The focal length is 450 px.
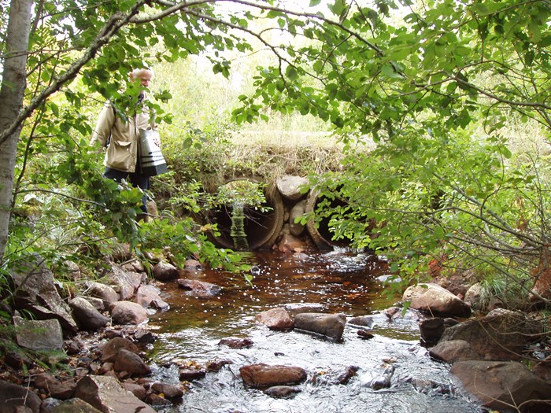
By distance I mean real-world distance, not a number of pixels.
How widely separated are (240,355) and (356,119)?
7.78ft

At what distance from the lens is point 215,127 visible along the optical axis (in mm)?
7242

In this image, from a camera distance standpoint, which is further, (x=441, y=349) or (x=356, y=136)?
(x=441, y=349)

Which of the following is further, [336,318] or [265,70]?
[336,318]

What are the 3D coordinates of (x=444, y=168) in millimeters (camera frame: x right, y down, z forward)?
(1095, -245, 2941)

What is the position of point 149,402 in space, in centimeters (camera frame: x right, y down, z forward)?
(-80, 125, 289)

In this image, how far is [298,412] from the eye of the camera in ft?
9.60

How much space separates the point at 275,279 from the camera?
655 cm

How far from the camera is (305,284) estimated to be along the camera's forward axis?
6.33m

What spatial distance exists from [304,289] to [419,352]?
7.47ft

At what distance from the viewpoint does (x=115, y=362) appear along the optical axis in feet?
10.8

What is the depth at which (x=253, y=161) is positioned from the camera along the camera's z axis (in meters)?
9.01

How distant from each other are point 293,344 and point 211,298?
1649 mm

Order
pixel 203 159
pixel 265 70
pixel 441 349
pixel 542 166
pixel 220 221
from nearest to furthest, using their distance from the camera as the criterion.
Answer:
pixel 265 70, pixel 441 349, pixel 542 166, pixel 203 159, pixel 220 221

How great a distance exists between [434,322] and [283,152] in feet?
18.9

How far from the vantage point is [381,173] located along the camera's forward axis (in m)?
2.57

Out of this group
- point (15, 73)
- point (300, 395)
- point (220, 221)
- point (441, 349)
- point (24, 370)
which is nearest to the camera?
point (15, 73)

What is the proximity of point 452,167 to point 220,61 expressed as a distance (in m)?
1.62

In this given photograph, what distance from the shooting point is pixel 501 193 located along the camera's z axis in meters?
2.94

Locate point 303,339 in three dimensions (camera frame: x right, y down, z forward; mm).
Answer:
(260, 1240, 4227)

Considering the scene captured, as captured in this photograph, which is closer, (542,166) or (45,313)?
(45,313)

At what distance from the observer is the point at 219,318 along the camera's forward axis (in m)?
4.69

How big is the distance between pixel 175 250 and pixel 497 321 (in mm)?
3033
